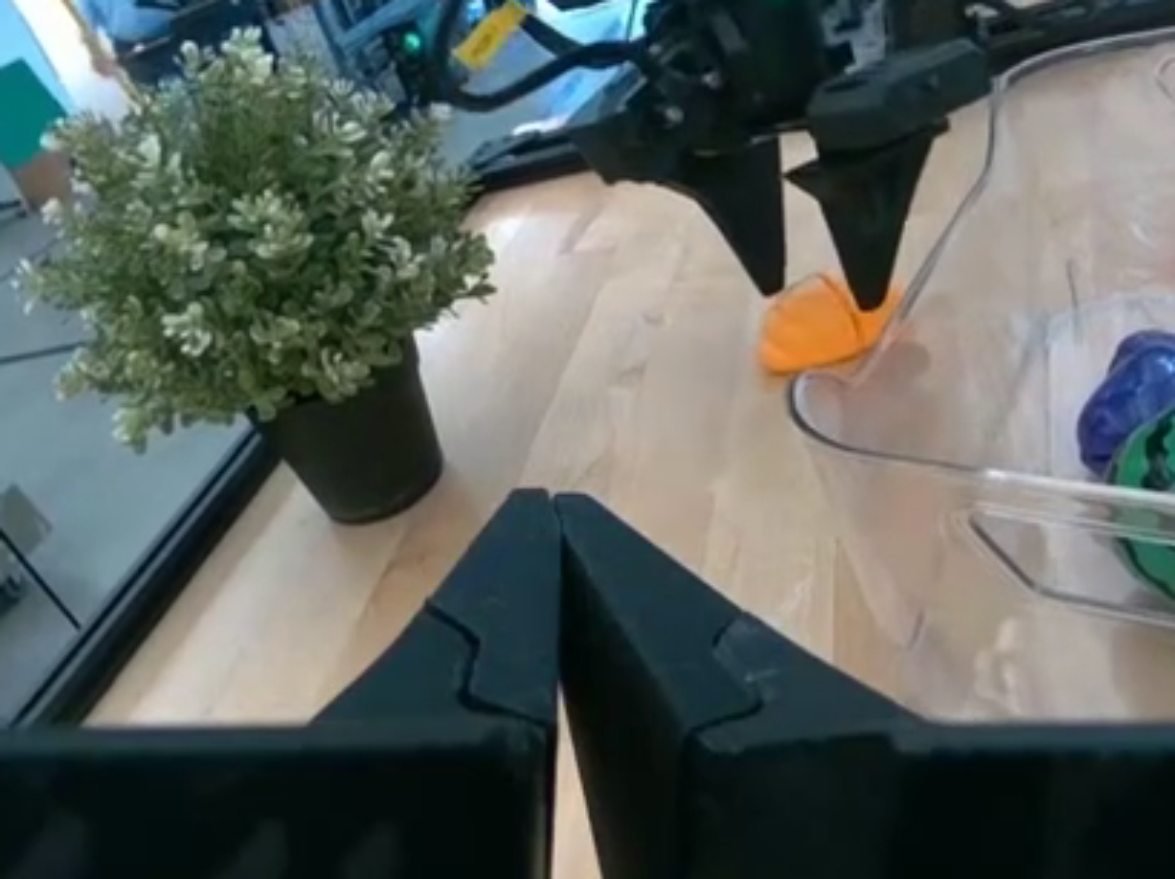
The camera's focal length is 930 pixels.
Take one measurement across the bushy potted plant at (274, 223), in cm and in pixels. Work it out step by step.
Actual span ≈ 14.5 cm
Edges: (204, 421), (329, 72)
Apparent span = sqrt((329 - 204)^2 + (421 - 72)^2) = 371 px
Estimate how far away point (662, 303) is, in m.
0.53
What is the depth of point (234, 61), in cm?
35.9
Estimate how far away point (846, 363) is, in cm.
42.0
